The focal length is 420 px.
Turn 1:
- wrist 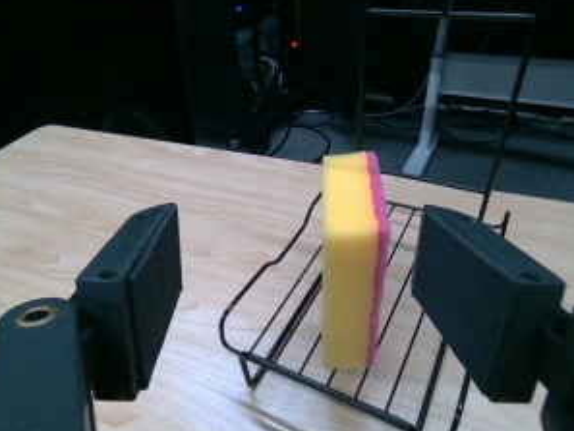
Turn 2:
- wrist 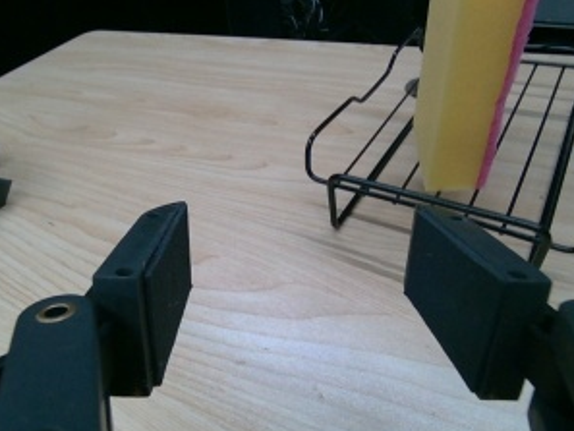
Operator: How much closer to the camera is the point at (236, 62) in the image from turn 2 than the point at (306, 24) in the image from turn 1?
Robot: 57.2 inches
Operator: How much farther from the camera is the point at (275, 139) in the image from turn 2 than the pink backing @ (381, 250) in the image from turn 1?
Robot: 6.3 inches
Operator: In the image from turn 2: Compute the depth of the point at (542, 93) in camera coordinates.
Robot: approximately 14.0 inches
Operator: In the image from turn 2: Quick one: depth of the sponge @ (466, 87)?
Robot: approximately 7.4 inches
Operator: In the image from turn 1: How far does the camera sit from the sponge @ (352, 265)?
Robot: approximately 7.8 inches
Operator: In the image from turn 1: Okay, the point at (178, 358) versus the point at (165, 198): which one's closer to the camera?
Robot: the point at (178, 358)
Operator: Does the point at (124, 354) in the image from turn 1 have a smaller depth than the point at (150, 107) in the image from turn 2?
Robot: yes
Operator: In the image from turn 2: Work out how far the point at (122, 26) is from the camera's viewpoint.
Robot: approximately 57.5 inches
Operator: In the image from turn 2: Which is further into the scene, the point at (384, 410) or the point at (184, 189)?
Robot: the point at (184, 189)
